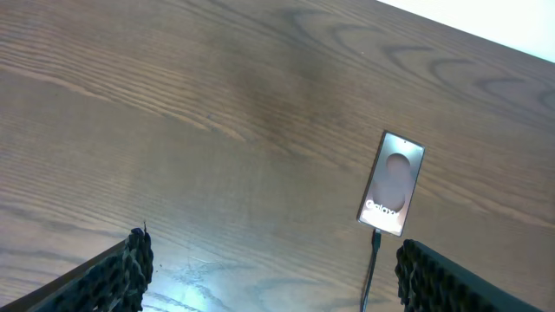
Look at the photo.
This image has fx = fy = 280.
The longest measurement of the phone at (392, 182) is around 16 cm.
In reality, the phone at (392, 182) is 8 cm wide.
